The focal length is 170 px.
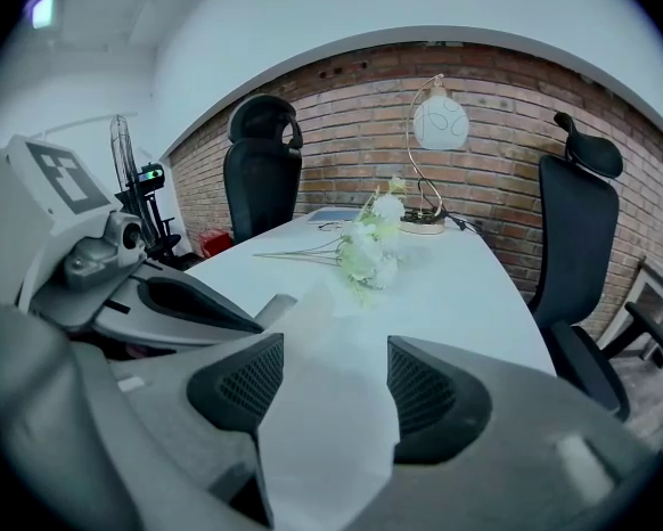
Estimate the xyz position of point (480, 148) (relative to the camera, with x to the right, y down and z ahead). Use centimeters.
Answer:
(52.3, -40.3, 40.8)

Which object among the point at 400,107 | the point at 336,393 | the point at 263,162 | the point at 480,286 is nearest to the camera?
the point at 336,393

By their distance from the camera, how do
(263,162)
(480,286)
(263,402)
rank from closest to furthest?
(263,402) < (480,286) < (263,162)

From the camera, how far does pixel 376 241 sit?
21.0cm

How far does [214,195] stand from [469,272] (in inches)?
66.75

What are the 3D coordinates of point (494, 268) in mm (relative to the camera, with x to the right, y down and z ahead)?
(299, 11, 244)

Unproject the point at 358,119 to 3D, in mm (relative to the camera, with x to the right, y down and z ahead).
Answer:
(104, -588, 553)

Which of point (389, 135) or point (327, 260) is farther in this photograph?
point (389, 135)

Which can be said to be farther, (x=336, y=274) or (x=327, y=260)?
(x=327, y=260)

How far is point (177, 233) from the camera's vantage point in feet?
6.231

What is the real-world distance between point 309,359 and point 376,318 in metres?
0.086

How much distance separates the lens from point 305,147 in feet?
2.341

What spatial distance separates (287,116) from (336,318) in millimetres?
608

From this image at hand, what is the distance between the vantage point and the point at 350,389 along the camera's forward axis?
0.416ft

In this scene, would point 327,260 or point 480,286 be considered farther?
point 327,260

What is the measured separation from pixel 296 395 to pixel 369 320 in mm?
107

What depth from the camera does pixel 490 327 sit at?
150 mm

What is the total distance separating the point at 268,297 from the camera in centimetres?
23.4

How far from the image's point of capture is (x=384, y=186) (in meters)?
0.644

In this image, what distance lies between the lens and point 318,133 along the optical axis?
655 mm

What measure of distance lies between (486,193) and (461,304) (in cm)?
58.0

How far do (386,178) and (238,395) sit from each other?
2.436 ft

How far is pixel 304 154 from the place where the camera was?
0.733 metres
